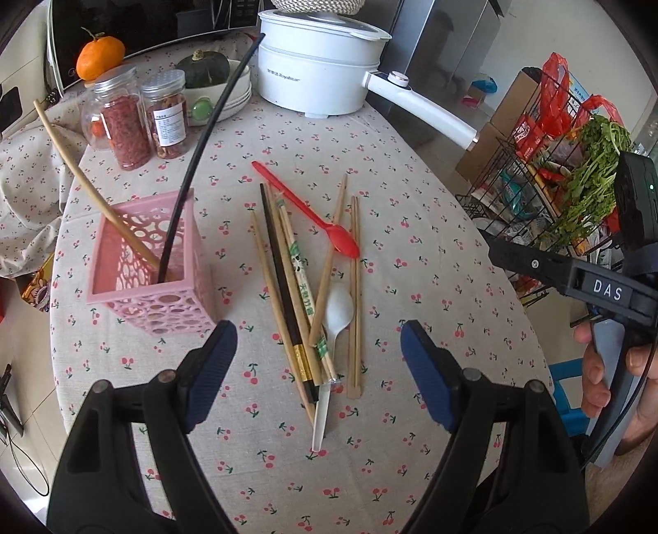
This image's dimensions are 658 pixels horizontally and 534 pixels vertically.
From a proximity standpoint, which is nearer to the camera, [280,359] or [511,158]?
[280,359]

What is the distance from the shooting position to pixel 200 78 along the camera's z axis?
27.6 cm

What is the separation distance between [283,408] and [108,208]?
0.676 ft

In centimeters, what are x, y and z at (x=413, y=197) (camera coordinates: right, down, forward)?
(13.9, -8.9, 34.4)

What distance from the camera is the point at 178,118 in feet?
0.825

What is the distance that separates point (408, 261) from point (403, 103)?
0.854 ft

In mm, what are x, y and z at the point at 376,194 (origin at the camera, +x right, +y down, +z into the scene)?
(79, -87, 331)

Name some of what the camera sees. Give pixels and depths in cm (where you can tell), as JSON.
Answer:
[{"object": "table", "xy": [411, 230], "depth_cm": 31.0}, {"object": "white spoon", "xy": [339, 308], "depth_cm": 22.6}, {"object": "pink holder", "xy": [148, 284]}, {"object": "red spoon", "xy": [325, 224], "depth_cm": 27.3}]

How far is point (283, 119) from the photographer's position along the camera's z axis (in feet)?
1.252

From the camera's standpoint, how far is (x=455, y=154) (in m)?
1.075

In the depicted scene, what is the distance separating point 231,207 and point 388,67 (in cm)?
49.7

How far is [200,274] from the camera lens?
17.1 centimetres

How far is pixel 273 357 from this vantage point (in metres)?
0.205

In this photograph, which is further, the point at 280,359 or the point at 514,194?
the point at 514,194

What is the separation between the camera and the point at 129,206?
0.141 metres

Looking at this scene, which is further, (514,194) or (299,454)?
(514,194)

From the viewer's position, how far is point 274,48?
0.290 m

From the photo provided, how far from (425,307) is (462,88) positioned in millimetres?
1108
